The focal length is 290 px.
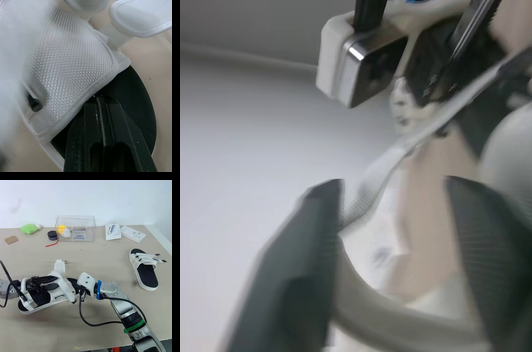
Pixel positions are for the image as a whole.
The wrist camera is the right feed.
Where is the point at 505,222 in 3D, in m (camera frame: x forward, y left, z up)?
(0.067, -0.036, -0.011)

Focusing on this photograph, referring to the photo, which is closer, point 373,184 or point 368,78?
point 373,184

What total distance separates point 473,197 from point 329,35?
0.114 meters

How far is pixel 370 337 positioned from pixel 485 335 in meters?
0.029

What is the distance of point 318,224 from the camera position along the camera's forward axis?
0.232 ft

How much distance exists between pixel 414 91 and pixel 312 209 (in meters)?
0.138

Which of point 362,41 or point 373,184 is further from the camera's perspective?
point 362,41

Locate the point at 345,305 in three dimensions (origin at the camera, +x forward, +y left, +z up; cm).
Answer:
(7.9, 0.3, -3.5)

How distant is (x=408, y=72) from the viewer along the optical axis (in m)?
0.187

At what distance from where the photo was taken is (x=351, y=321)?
7.7 centimetres

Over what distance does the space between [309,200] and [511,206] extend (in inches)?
2.22

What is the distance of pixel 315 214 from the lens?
0.073m

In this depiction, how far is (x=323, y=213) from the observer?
0.242ft

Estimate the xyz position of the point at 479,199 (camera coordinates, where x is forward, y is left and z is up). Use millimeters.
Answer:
(76, -33, -6)

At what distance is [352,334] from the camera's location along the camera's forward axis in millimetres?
77

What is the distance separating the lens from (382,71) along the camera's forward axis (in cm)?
16.6

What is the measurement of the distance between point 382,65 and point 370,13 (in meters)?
0.027

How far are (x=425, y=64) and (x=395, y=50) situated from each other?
0.077 ft

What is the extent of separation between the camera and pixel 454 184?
0.091 metres

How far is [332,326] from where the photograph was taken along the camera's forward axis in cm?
7.1
